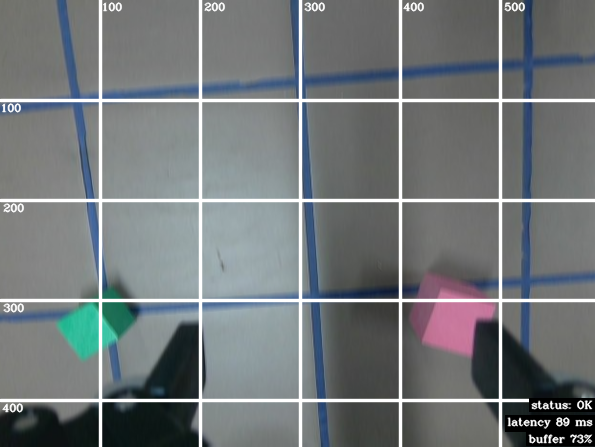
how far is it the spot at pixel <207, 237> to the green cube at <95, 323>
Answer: 14.3 cm
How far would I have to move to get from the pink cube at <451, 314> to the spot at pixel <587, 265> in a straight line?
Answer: 18.5 cm
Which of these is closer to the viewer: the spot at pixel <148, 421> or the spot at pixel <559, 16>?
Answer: the spot at pixel <148, 421>
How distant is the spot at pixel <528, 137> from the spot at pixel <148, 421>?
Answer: 48.9 cm
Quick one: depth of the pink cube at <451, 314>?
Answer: 44.4 cm
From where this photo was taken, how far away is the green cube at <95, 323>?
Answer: 46.4 cm
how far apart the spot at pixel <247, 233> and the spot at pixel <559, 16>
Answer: 39.6 cm
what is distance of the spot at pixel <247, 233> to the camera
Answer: 49.8 cm
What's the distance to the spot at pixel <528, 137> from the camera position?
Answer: 47.3 cm
